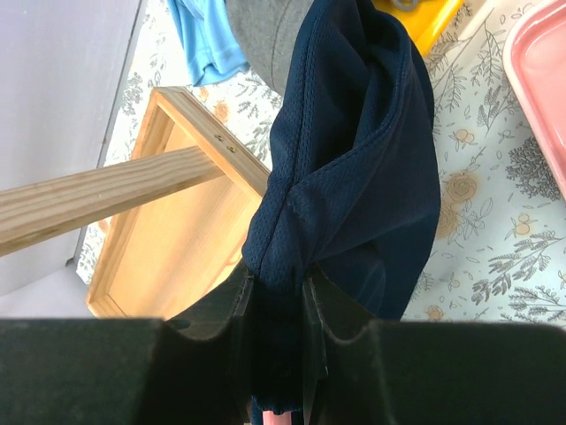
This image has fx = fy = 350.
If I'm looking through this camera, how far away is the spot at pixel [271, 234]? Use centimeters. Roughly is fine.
It's about 11cm away.

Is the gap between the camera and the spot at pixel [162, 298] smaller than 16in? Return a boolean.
False

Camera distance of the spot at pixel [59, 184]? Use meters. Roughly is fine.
0.30m from the camera.

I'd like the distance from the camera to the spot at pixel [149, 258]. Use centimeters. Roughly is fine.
Around 67cm.

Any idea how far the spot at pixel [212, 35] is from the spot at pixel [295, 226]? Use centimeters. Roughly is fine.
Looks like 30cm.

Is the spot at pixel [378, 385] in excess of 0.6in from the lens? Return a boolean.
True

